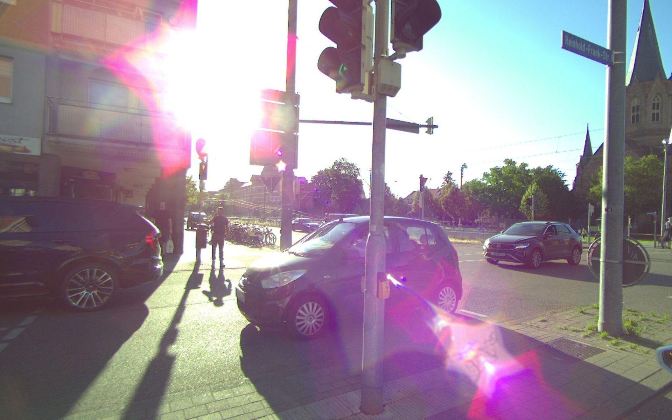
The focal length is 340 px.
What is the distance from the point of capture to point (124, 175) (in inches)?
703

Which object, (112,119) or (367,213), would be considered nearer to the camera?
(367,213)

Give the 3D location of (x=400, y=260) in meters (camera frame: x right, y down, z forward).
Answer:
(0.89, 0.68, 4.99)

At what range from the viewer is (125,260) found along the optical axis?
18.8 feet

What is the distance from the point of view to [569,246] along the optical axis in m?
12.9

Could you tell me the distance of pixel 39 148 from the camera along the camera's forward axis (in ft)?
34.4

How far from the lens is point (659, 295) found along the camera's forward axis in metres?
7.30

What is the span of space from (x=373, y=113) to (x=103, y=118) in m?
11.1

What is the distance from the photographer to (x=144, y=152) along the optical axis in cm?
1162

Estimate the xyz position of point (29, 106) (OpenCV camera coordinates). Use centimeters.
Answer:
(-924, -303, 1030)

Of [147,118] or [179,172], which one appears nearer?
[147,118]

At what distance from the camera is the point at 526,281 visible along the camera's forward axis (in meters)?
8.73

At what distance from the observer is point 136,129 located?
11.0m

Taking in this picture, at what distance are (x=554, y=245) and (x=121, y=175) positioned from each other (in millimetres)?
19906

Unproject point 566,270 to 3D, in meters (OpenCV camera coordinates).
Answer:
(6.94, 1.70, 10.48)

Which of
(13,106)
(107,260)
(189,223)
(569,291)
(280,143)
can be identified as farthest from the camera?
(189,223)

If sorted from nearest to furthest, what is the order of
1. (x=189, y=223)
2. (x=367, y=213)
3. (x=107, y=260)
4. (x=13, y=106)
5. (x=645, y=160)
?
1. (x=367, y=213)
2. (x=107, y=260)
3. (x=13, y=106)
4. (x=189, y=223)
5. (x=645, y=160)

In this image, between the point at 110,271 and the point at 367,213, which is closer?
the point at 367,213

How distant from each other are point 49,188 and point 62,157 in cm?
175

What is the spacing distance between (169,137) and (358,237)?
35.4ft

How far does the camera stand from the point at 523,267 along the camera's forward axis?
36.1 ft

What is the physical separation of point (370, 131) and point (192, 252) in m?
11.5

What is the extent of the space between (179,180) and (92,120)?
3.13 m
